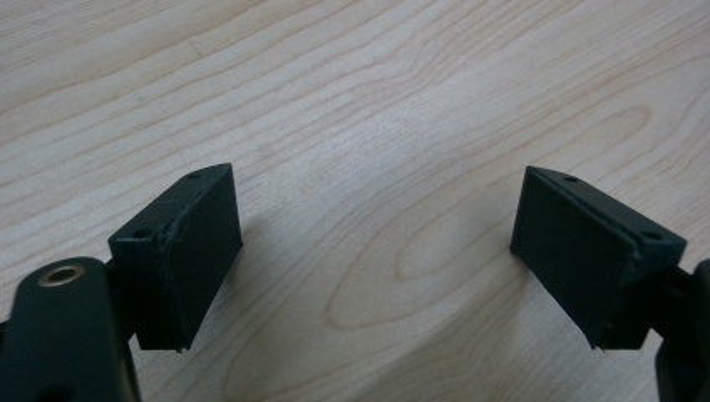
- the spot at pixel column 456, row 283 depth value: 3.8in
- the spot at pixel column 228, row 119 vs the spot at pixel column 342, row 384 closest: the spot at pixel column 342, row 384
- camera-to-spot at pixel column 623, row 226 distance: 2.4in
